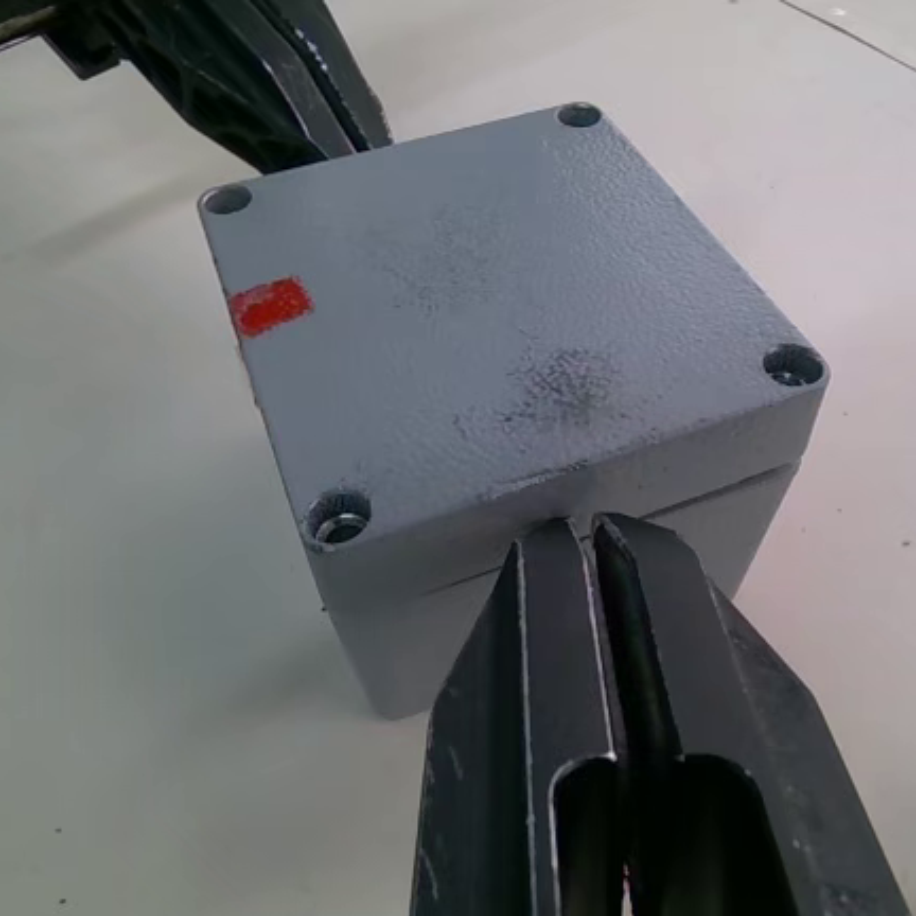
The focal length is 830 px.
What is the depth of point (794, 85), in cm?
25.3
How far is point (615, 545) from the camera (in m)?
0.09
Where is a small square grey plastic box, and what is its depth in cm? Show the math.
Location: (499, 338)
Opposite edges: (279, 463), (768, 300)
Size in the image = sqrt((768 - 279)**2 + (463 - 300)**2) = 515 px
True size ~ 6.8 cm
Depth = focal length * true size / size in the image = 830 * 6.8 / 515 = 11.0 cm
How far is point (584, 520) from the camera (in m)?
0.10
